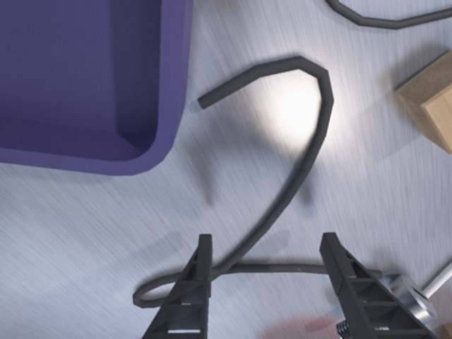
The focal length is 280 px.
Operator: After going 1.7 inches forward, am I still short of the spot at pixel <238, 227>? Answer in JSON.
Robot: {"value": false}
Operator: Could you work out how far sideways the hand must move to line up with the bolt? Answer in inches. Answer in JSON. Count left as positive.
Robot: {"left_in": -3.7}
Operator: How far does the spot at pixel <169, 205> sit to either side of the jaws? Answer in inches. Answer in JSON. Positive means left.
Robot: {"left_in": 2.2}
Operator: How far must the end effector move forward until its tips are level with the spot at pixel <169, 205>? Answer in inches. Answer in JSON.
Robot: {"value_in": 0.8}
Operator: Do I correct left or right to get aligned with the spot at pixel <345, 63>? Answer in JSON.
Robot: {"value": "right"}
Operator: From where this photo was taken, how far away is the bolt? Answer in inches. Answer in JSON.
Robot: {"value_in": 7.1}
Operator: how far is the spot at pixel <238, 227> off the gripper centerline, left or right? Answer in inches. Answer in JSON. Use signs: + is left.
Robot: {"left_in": 0.6}
